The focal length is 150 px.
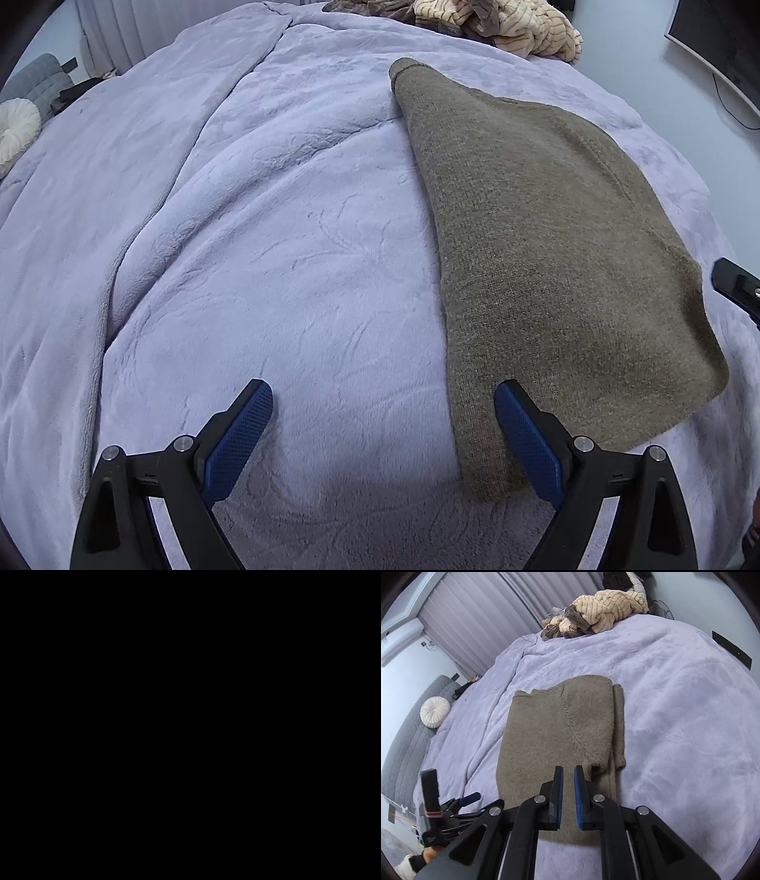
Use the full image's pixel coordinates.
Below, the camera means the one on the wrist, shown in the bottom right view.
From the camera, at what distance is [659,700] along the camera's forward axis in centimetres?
17.1

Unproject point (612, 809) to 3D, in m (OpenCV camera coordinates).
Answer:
(0.024, 0.040, 0.066)

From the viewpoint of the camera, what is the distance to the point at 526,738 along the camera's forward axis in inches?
9.49

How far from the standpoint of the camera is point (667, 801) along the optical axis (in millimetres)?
112

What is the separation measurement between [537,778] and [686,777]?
0.607ft

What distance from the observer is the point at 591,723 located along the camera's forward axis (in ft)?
0.648

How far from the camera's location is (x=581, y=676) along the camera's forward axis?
0.257 meters

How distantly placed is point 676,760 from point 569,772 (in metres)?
0.129

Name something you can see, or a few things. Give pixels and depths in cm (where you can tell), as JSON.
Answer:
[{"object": "folded olive-brown sweater", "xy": [551, 738], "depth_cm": 21.9}, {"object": "round white cushion", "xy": [434, 713]}, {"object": "grey quilted sofa", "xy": [401, 738]}]

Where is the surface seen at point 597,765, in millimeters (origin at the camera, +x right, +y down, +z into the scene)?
(35, 37, 164)

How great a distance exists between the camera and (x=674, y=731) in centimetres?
14.4

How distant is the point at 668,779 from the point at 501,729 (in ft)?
1.276

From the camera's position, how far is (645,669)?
0.223m

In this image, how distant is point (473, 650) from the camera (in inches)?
58.65

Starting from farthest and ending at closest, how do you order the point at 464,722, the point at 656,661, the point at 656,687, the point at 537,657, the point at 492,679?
1. the point at 492,679
2. the point at 464,722
3. the point at 537,657
4. the point at 656,661
5. the point at 656,687

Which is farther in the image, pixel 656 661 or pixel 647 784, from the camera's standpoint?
pixel 656 661

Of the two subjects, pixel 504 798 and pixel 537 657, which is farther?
pixel 537 657

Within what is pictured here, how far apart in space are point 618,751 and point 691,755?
0.308ft
